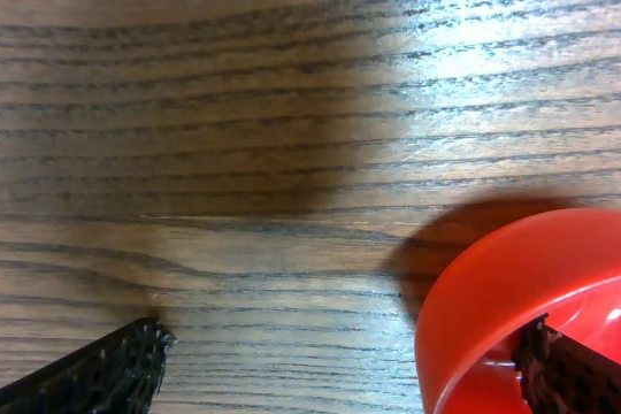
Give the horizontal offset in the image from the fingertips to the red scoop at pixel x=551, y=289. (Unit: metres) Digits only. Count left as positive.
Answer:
-0.037
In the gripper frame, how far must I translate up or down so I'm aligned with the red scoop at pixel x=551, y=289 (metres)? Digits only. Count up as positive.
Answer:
+0.030
